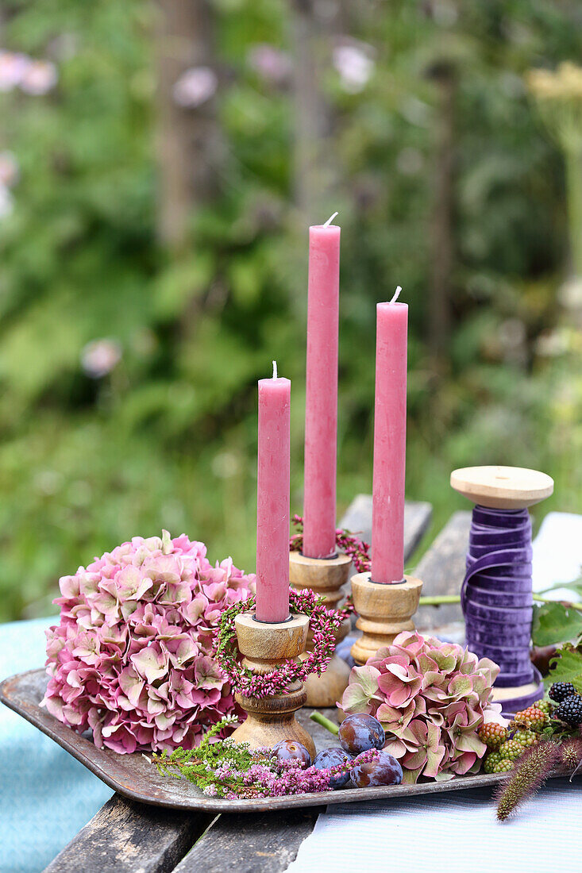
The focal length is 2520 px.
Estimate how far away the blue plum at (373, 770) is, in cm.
151.0
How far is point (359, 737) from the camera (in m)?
1.531
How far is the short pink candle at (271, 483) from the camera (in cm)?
152.9
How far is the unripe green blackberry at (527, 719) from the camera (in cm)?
155.5
